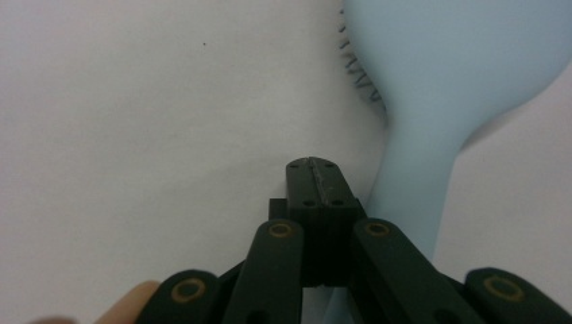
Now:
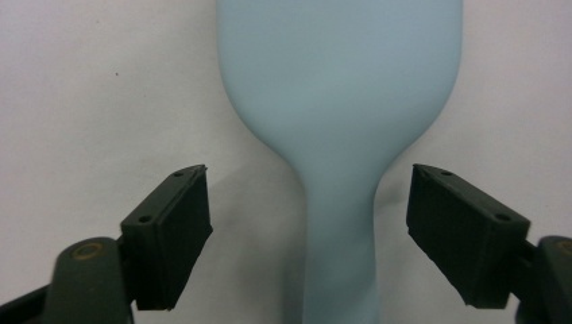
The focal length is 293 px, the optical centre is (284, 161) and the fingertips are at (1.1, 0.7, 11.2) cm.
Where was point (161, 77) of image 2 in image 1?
[249, 47]
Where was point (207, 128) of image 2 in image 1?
[296, 98]
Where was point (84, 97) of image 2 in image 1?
[170, 67]
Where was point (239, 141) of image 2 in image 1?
[329, 111]
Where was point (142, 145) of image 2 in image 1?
[228, 114]
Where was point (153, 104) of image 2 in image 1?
[240, 74]
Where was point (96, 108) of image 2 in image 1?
[182, 77]
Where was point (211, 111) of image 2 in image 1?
[300, 81]
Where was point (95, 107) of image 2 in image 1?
[180, 76]
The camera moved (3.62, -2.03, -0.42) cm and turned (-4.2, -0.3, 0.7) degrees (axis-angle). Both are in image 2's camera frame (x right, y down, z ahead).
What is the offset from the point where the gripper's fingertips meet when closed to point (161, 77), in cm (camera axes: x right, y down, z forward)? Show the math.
Same point in image 1: (249, 47)
Lens distortion: small
Without the rotation = (249, 47) rotated by (4.2, 0.3, -0.7) degrees = (248, 22)
Shift in x = 248 − 161 = 87 px
Pixels from centre = 248 − 284 = -36 px
Depth = (focal length × move right − pixels from centre × move ahead) / shift = (293 × 3.62 − (-36) × (-0.42)) / 87 = (1060.66 − 15.12) / 87 = 1045.54 / 87 = 12.0 cm
Right of the camera = (x − centre x) × depth / focal length = (161 − 284) × 12.0 / 293 = -5.0 cm
Down from the camera = (y − centre y) × depth / focal length = (77 − 161) × 12.0 / 293 = -3.4 cm
Offset = (right, down, depth) − fingertips = (-5.0, -3.4, 12.0) − (1.1, 0.7, 11.2) = (-6.1, -4.1, 0.8) cm
Is that point where the fingertips would close? no
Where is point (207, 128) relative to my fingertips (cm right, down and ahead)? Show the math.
Same point in image 1: (296, 98)
Lens distortion: small
Without the rotation = (296, 98) rotated by (4.2, 0.3, -0.7) degrees = (297, 75)
Shift in x = 297 − 207 = 90 px
Pixels from centre = 297 − 284 = 13 px
Depth = (focal length × move right − pixels from centre × move ahead) / shift = (293 × 3.62 − 13 × (-0.42)) / 90 = (1060.66 − (-5.46)) / 90 = 1066.12 / 90 = 11.8 cm
Right of the camera = (x − centre x) × depth / focal length = (207 − 284) × 11.8 / 293 = -3.1 cm
Down from the camera = (y − centre y) × depth / focal length = (128 − 161) × 11.8 / 293 = -1.3 cm
Offset = (right, down, depth) − fingertips = (-3.1, -1.3, 11.8) − (1.1, 0.7, 11.2) = (-4.2, -2.0, 0.6) cm
Is that point where the fingertips would close? maybe
